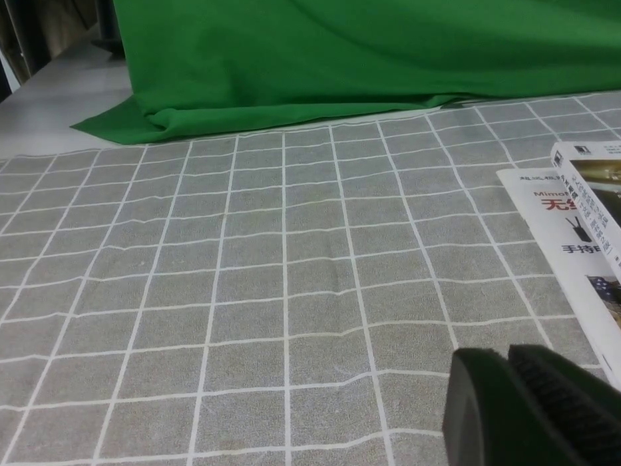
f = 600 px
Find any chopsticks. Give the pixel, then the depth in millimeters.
I don't see any chopsticks in this image.

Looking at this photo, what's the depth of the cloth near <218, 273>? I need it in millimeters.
About 448 mm from the camera.

